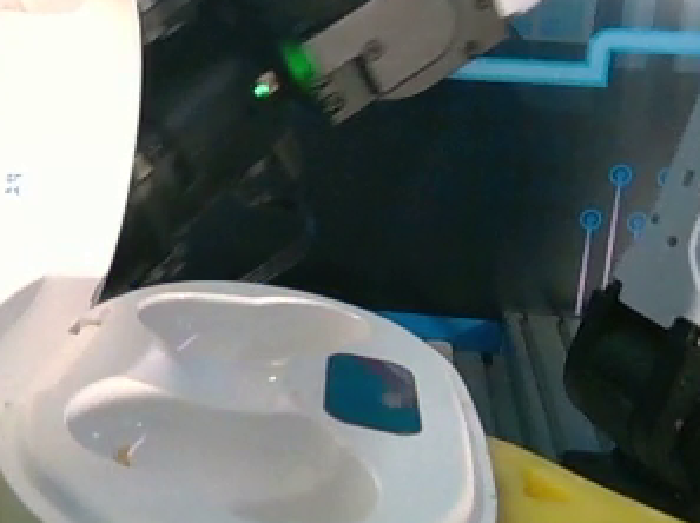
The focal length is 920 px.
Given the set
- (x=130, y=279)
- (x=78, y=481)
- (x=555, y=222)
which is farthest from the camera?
(x=555, y=222)

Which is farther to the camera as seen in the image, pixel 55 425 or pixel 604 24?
pixel 604 24

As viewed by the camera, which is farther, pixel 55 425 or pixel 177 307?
pixel 177 307

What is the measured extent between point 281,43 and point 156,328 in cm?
20.5

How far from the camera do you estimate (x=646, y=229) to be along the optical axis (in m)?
0.454

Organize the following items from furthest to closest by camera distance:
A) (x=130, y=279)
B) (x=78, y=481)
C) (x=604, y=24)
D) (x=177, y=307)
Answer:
(x=604, y=24) > (x=130, y=279) > (x=177, y=307) > (x=78, y=481)

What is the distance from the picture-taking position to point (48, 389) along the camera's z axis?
7.9 centimetres

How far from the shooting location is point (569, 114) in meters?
0.740

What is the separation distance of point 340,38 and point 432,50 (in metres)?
0.034

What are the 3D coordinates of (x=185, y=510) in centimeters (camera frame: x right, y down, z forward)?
(-1.2, 1.8, 7.0)

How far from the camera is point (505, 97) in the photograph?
73.8cm

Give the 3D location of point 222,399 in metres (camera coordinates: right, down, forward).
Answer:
(-0.012, 0.012, 0.083)

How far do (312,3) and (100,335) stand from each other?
0.717 feet

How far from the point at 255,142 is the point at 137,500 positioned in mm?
250

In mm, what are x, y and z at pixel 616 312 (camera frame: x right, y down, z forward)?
(125, 23, 461)

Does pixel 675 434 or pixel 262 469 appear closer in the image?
pixel 262 469

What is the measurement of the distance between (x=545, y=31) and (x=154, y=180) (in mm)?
508

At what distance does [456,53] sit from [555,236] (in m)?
0.487

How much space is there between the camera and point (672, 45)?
2.354 ft

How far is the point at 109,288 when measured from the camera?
0.276m

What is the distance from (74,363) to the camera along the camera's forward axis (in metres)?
0.084

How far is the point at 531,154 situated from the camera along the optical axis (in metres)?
0.754

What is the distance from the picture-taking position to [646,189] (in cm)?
75.8
